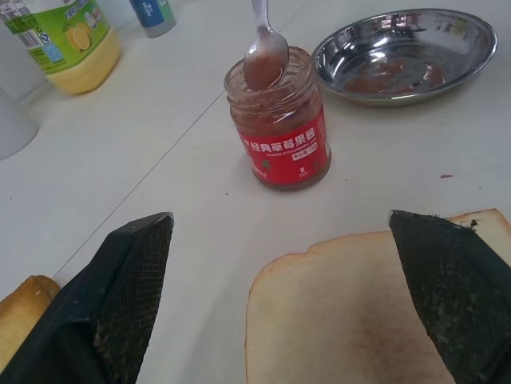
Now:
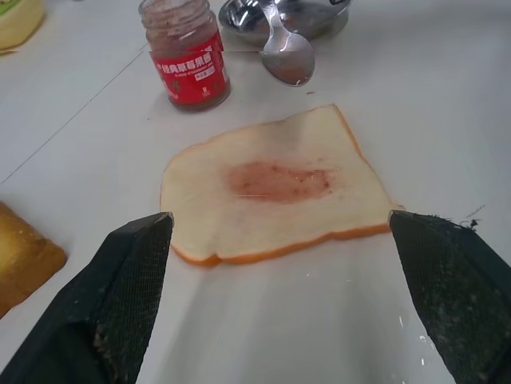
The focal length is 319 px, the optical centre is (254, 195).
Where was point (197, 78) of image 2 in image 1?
[295, 157]
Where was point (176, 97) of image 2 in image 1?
[264, 175]
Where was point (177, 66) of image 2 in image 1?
[271, 145]
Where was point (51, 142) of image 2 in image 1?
[119, 213]
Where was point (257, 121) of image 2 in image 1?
[372, 215]
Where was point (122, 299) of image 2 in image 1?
on the gripper
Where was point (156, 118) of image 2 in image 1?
[237, 195]
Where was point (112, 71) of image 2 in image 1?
[186, 122]
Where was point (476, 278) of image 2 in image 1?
on the gripper
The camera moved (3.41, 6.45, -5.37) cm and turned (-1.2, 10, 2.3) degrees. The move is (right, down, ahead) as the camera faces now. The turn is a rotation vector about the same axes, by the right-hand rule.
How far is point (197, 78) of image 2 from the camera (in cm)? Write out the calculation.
Match in image 1: (295, 157)
Lens distortion: small
Without the rotation = (295, 157) rotated by (1.2, -10, -2.3) degrees = (237, 150)
Disparity in y = 150 − 78 = 72 px
Pixels from centre = 150 − 195 = -45 px
Depth = (focal length × move down − pixels from centre × move ahead) / disparity = (319 × 6.45 − (-45) × (-5.37)) / 72 = (2057.55 − 241.65) / 72 = 1815.9 / 72 = 25.2 cm
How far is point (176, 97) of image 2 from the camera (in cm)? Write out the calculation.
Match in image 1: (264, 175)
Lens distortion: small
Without the rotation = (264, 175) rotated by (1.2, -10, -2.3) degrees = (207, 169)
Disparity in y = 169 − 97 = 72 px
Pixels from centre = 169 − 195 = -26 px
Depth = (focal length × move down − pixels from centre × move ahead) / disparity = (319 × 6.45 − (-26) × (-5.37)) / 72 = (2057.55 − 139.62) / 72 = 1917.93 / 72 = 26.6 cm
